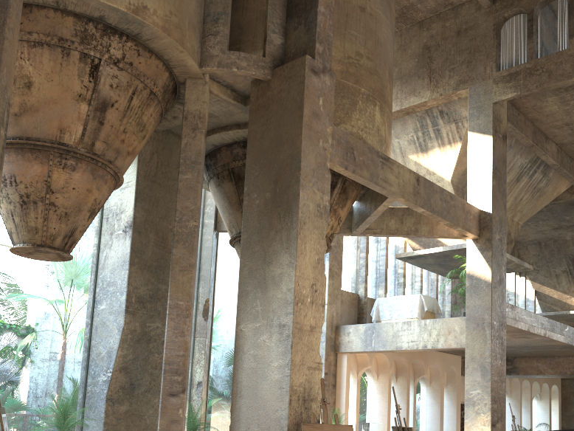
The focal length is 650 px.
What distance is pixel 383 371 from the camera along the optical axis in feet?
59.0

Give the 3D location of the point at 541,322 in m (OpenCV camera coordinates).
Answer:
(6.50, 2.71, 16.19)

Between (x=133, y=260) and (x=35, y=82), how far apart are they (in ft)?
10.9

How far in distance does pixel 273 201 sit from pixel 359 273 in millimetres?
9674

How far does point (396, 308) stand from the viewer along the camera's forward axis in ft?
54.3

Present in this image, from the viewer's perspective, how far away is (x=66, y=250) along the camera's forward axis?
9.05 meters

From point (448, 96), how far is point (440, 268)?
5.35 meters

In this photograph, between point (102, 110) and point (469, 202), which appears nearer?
point (102, 110)

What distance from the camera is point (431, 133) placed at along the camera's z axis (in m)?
16.9

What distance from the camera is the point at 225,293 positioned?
57237 millimetres

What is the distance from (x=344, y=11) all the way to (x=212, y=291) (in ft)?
21.0

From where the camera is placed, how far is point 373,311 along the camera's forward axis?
17051 mm

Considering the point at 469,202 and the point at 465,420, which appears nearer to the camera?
the point at 465,420

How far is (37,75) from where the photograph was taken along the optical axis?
27.8 ft

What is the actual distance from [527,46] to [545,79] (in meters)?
1.25

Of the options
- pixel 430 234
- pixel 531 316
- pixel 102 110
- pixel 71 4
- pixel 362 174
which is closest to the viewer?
pixel 71 4

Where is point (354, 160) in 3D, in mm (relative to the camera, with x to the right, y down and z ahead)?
(1144, -909, 11241)

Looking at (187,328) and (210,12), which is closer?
(187,328)

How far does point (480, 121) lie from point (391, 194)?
438 cm

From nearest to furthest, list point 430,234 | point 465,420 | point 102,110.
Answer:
point 102,110 < point 465,420 < point 430,234

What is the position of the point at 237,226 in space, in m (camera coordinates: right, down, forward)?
(-0.91, 0.21, 12.18)

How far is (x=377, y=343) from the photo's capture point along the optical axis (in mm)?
15888

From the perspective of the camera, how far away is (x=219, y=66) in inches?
374
